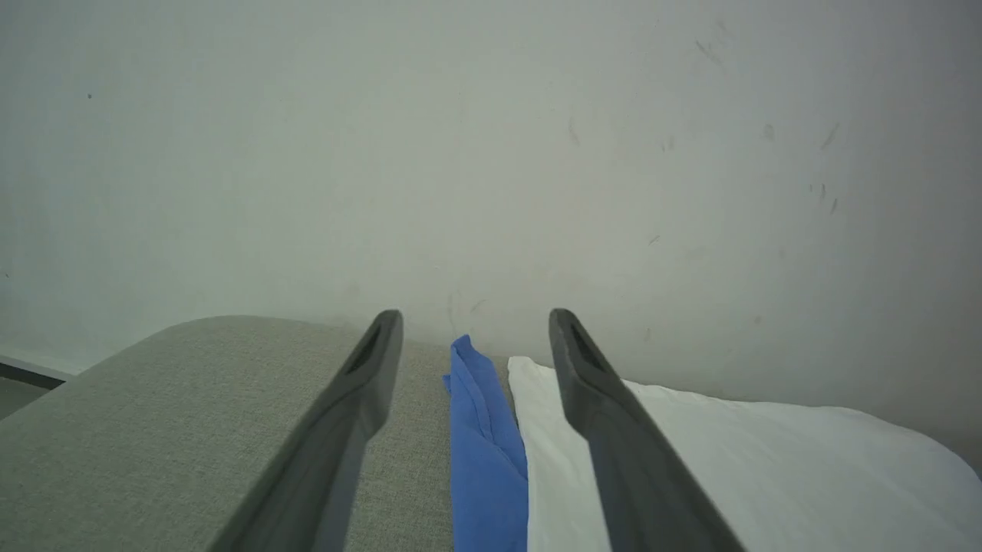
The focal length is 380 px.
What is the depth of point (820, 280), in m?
0.432
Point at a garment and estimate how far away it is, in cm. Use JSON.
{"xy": [489, 470], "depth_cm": 22.4}
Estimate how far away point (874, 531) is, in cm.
22.4
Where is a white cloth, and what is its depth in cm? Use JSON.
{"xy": [823, 480], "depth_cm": 26.5}
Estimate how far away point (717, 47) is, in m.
0.366
